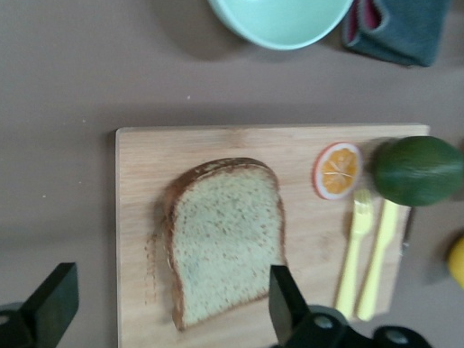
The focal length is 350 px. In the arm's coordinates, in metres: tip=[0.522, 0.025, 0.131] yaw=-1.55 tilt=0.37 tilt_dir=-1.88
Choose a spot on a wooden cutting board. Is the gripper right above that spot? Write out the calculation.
Wooden cutting board: pixel (144, 200)
Where the gripper would land: (131, 191)
Error right in the picture: about 0.010 m
Error up in the picture: about -0.009 m
Picture right, in the arm's axes = (cos(yaw), sin(yaw)) = (cos(-1.55), sin(-1.55)) = (0.021, -1.000)
Picture up, in the arm's axes = (-sin(yaw), cos(yaw)) = (1.000, 0.021)
Move = error right * picture right + error up * picture up = 0.010 * (0.021, -1.000) + (-0.009) * (1.000, 0.021) = (-0.009, -0.010) m
Target = tip + move = (0.522, 0.025) + (-0.009, -0.010) = (0.513, 0.015) m
Distance to move = sqrt((-0.009)^2 + (-0.010)^2) = 0.013 m
Lined up (within 0.02 m)? 0.013 < 0.02, so yes
